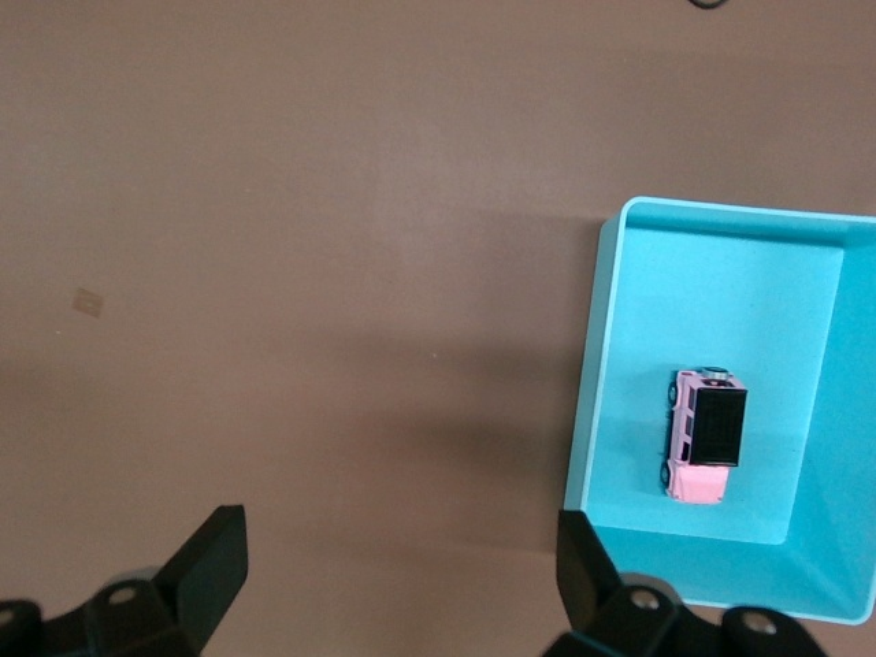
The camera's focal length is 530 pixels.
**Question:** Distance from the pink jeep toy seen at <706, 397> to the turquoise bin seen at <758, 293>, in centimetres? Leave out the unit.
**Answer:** 12.0

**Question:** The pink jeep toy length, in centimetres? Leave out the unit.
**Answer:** 12.7

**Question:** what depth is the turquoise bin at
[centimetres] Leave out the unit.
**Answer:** 49.1

